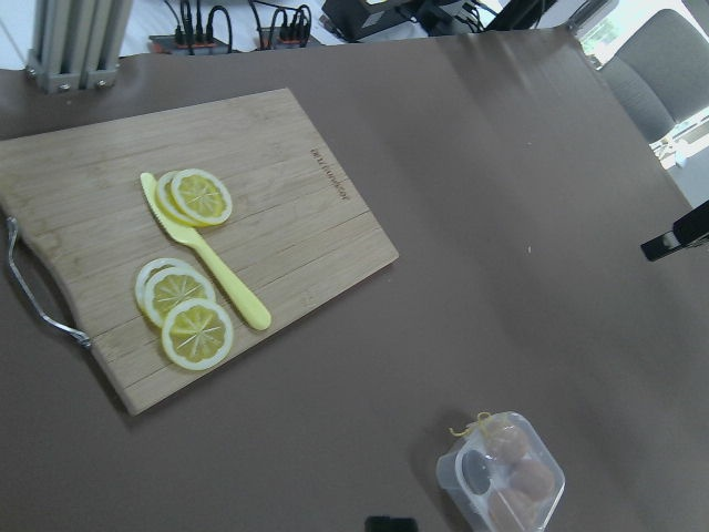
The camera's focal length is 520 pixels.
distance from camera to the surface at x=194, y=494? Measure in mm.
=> The depth is 382 mm.
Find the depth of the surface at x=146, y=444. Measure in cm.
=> Close to 37.7 cm.
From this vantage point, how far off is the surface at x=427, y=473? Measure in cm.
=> Estimated at 49.9 cm.
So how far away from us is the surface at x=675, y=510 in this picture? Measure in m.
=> Depth: 0.687 m.
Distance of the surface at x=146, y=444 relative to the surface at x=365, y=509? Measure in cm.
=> It comes to 19.5 cm.
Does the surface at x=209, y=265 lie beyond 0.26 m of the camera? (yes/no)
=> Yes
